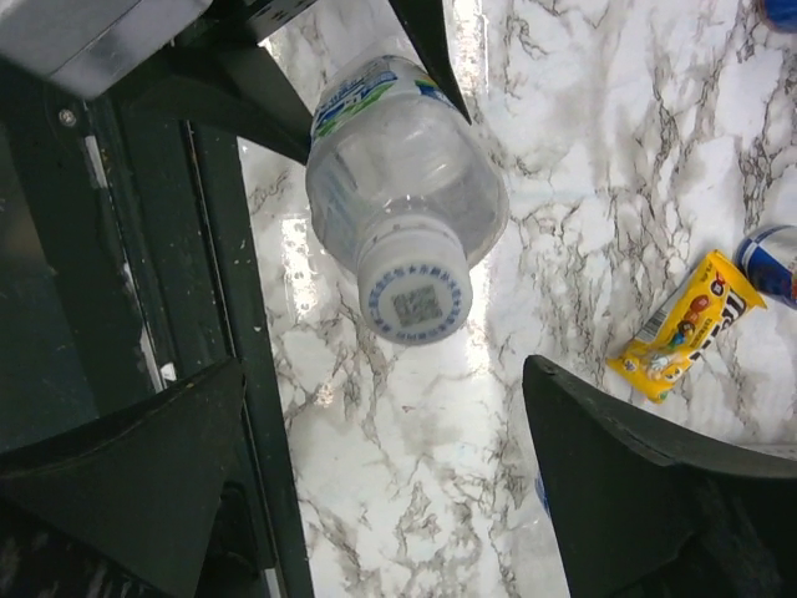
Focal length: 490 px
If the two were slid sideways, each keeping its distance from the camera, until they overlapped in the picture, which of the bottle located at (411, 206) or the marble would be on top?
The bottle.
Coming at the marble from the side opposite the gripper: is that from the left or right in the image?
Right.
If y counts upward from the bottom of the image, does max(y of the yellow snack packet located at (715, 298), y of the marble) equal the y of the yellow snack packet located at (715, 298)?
No.
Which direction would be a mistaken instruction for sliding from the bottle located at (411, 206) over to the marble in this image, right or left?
Left.
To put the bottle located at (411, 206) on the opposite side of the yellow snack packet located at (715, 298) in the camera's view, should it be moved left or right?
Right.
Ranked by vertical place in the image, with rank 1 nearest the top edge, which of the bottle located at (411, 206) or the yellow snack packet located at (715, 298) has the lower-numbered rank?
The bottle.
